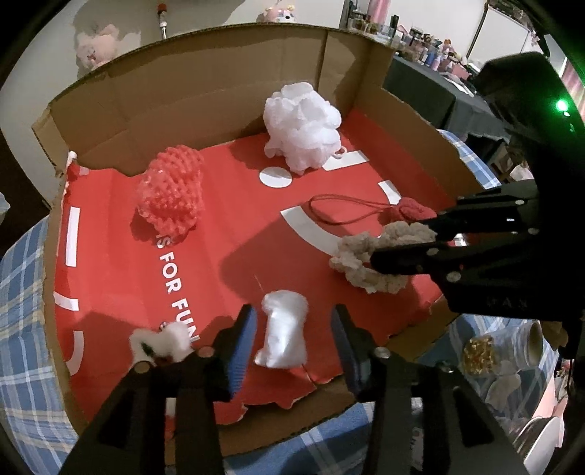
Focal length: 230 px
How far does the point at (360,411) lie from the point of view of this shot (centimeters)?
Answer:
Looking through the camera, the point at (360,411) is about 12.4 cm away.
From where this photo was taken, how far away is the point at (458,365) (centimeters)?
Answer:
The depth of the point at (458,365) is 14.6 cm.
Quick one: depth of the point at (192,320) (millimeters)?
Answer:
Along the camera's viewing axis, the point at (192,320) is 143 mm out.
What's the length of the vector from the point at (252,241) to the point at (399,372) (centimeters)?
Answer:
Taking depth into account, the point at (252,241) and the point at (399,372) are 14.1 cm apart.
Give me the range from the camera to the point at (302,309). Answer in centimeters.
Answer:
The point at (302,309) sits 13.9 cm from the camera.
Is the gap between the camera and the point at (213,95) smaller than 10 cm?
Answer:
Nope.
